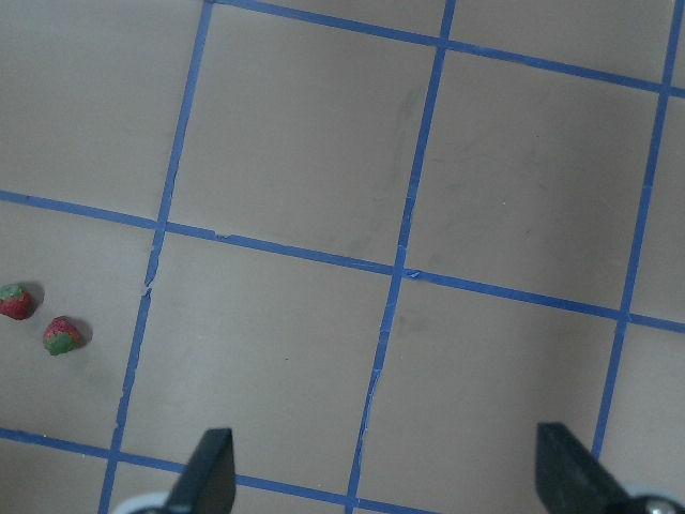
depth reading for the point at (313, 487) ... 50.4 centimeters
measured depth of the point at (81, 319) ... 50.0 centimeters
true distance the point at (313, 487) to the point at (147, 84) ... 44.2 centimeters
